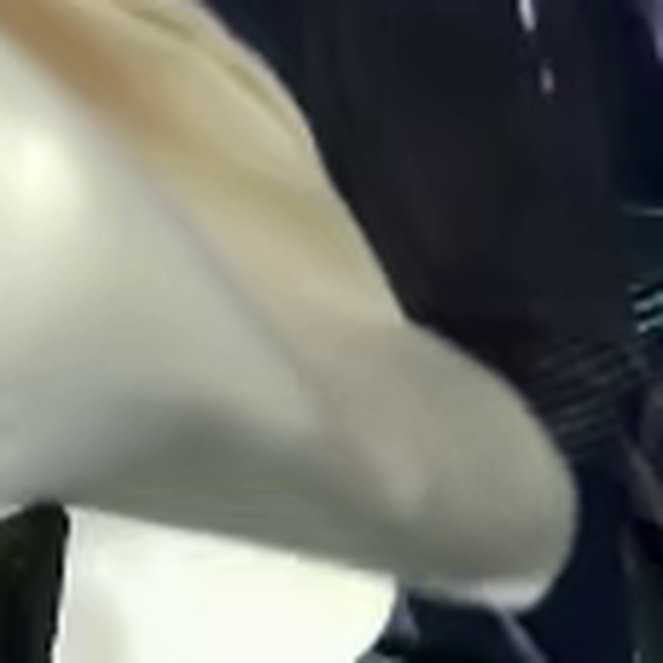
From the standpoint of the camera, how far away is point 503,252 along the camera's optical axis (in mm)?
171

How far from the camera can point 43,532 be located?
0.495ft

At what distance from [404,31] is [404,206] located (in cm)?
2.4

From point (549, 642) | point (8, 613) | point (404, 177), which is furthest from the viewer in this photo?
point (549, 642)

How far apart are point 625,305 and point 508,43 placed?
1.48 inches

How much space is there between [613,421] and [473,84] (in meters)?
0.053

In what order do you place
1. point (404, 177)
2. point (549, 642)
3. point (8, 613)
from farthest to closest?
point (549, 642) > point (404, 177) > point (8, 613)

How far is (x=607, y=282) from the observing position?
16.7 cm

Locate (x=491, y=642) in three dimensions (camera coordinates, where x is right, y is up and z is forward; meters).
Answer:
(0.027, -0.053, 0.228)

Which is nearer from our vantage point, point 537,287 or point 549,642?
point 537,287

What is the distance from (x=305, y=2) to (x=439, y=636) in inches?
4.74

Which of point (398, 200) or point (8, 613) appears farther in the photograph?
point (398, 200)

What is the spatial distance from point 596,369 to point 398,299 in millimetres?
28

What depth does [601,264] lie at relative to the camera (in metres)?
0.166

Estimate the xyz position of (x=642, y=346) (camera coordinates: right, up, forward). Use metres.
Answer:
(0.040, -0.002, 0.171)

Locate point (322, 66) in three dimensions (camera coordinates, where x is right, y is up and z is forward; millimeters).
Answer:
(-1, 32, 164)

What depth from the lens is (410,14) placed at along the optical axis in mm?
155

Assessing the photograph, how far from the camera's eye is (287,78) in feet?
0.547

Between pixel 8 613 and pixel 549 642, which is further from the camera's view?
pixel 549 642

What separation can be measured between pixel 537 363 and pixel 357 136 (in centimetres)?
4.0

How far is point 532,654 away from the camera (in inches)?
8.87

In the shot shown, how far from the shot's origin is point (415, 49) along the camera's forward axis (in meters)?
0.158

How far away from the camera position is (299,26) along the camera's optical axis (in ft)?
0.530
